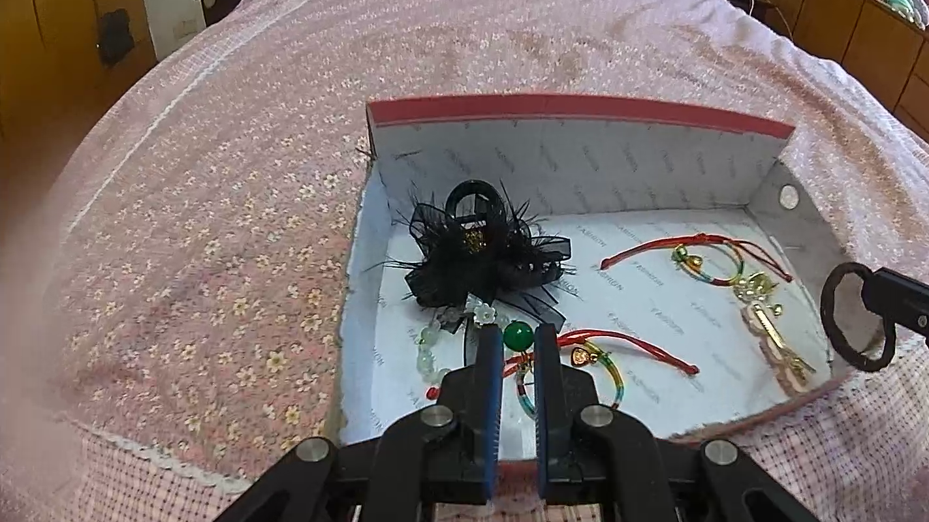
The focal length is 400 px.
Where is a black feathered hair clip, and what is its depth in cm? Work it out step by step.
Position in the image: (480, 254)
Edges: (413, 237), (562, 262)
Span in pixels = sqrt((562 - 413)^2 + (262 - 237)^2) = 151 px
Physical span ≈ 7.6 cm
Depth = focal length * physical span / span in pixels = 400 * 7.6 / 151 = 20.1 cm
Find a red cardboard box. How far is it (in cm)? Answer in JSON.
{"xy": [587, 111], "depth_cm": 21.2}
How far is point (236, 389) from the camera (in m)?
0.16
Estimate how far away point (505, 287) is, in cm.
20.8
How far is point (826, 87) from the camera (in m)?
0.55
